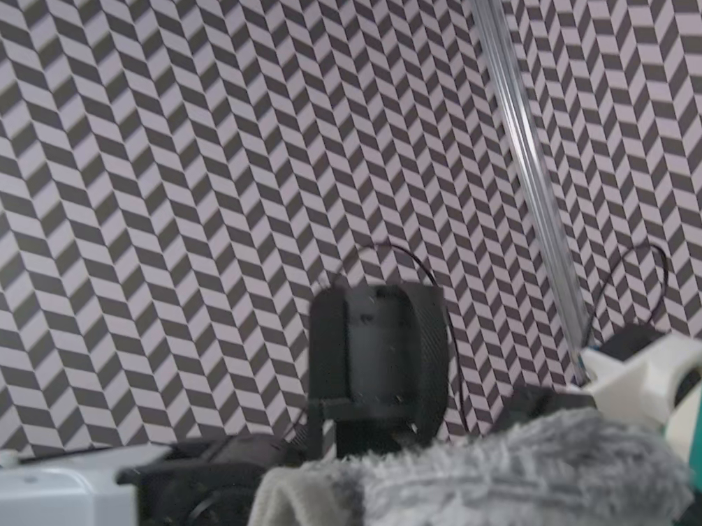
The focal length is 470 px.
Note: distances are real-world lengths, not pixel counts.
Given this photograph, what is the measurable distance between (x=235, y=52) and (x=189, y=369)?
0.338 meters

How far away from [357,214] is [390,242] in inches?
2.05

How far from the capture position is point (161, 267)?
0.530 meters

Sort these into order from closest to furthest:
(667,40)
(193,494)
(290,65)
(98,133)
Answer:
(193,494) → (667,40) → (98,133) → (290,65)

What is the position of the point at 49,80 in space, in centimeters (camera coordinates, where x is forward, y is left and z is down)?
(52.7, 29.4, -16.2)

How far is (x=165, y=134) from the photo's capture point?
550mm

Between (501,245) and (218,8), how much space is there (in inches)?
17.18

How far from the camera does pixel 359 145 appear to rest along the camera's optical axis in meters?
0.617

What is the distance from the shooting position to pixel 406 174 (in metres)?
0.630

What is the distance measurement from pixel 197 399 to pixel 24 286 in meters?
0.191

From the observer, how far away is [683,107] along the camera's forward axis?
0.463 m

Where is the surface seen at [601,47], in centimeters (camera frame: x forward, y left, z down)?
(53.7, -28.3, -22.1)

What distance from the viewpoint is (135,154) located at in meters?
0.539

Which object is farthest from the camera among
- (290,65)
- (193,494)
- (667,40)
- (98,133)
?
(290,65)

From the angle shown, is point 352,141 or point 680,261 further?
point 352,141

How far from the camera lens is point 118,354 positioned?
1.668 ft

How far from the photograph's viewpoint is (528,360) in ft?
2.117

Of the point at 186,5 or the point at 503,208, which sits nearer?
the point at 186,5

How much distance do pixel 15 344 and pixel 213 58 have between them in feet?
1.137

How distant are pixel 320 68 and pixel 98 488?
0.525 meters

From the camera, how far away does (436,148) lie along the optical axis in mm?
646

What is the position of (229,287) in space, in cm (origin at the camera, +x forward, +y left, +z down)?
(54.7, 13.3, 3.0)

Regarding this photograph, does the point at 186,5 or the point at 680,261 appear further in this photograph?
the point at 186,5
